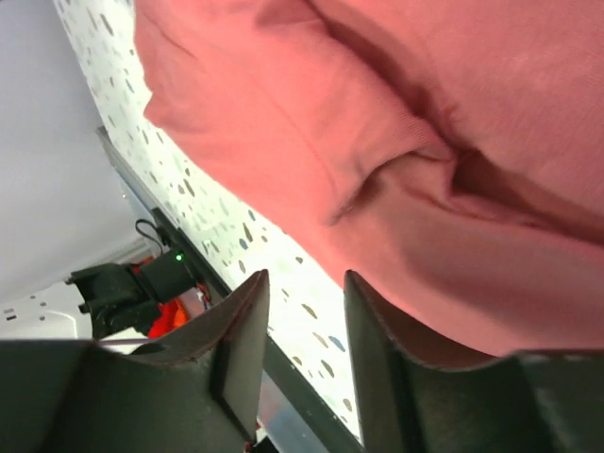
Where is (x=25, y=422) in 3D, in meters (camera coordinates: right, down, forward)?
(-0.023, 0.015, 0.030)

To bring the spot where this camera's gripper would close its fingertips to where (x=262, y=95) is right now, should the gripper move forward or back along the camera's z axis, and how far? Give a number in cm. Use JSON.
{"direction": "forward", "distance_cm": 2.2}

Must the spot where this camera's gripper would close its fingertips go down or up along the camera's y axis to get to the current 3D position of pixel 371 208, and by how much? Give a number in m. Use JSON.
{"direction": "up", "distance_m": 0.028}

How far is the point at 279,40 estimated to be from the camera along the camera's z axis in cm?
12.2

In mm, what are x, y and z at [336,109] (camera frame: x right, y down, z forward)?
(8, -38, 116)

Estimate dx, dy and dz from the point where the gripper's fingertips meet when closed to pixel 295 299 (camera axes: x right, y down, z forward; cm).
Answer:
(-1.0, 3.7, 15.4)

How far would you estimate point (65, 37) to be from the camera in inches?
19.41

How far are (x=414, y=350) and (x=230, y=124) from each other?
0.598 ft

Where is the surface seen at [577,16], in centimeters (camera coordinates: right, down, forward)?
(5.8, -4.7, 7.9)

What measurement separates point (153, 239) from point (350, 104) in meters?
0.493

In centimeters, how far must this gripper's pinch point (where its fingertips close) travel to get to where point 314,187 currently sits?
4.3

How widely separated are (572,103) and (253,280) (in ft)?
0.332

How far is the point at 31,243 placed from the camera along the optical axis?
0.663 m

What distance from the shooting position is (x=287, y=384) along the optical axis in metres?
0.454

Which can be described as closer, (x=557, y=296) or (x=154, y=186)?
(x=557, y=296)

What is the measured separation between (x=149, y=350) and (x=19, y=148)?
65.7cm

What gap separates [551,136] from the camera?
94 mm

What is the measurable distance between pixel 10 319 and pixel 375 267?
0.403 m

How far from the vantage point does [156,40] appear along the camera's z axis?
0.776ft

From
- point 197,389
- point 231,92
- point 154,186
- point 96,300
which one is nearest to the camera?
point 197,389

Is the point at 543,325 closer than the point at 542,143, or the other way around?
the point at 542,143

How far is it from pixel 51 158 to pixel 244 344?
26.05 inches

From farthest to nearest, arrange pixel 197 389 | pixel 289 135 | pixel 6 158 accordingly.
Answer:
pixel 6 158 > pixel 289 135 > pixel 197 389

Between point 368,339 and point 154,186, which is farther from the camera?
point 154,186

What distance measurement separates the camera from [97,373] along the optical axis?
0.036m

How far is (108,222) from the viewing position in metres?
0.749

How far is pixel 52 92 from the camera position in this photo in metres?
0.534
